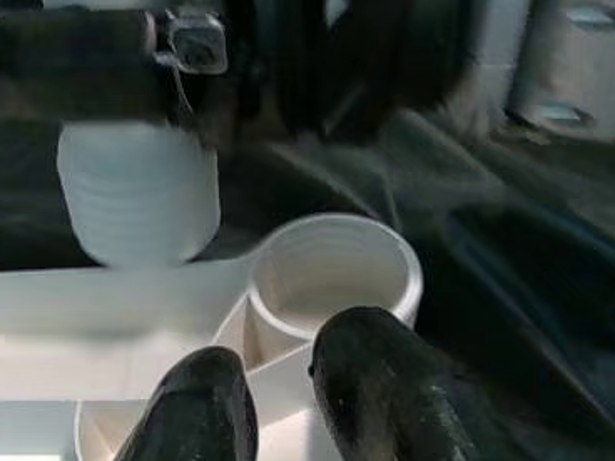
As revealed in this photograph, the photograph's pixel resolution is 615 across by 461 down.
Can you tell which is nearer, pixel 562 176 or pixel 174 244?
pixel 174 244

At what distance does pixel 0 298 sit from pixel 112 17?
0.403ft

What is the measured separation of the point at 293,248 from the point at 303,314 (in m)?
0.023

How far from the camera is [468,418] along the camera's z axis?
0.070 metres

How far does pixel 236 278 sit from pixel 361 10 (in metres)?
0.097

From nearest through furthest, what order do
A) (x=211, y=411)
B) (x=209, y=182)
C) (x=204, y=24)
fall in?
(x=211, y=411), (x=204, y=24), (x=209, y=182)

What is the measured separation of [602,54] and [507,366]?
11.1 centimetres

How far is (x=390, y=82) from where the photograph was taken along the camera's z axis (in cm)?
15.0

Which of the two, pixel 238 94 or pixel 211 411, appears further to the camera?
pixel 238 94

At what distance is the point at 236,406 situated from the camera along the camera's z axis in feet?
0.272

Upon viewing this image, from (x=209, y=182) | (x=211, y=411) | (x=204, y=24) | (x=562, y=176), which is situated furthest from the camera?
(x=562, y=176)

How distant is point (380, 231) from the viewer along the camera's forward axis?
0.215 metres

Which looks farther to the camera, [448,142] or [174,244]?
[448,142]

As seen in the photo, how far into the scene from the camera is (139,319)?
8.75 inches

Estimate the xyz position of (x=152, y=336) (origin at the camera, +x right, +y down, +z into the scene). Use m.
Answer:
(-0.052, 0.036, 0.221)

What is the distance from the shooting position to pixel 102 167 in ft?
0.562

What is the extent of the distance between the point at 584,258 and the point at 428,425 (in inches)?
7.84

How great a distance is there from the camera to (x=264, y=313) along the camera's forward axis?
0.198 m

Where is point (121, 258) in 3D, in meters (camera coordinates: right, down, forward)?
(-0.056, 0.008, 0.198)

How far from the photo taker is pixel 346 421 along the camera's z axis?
88mm

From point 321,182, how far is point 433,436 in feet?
0.694

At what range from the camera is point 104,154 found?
16.8 cm

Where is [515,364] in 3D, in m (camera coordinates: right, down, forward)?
(0.066, 0.043, 0.223)
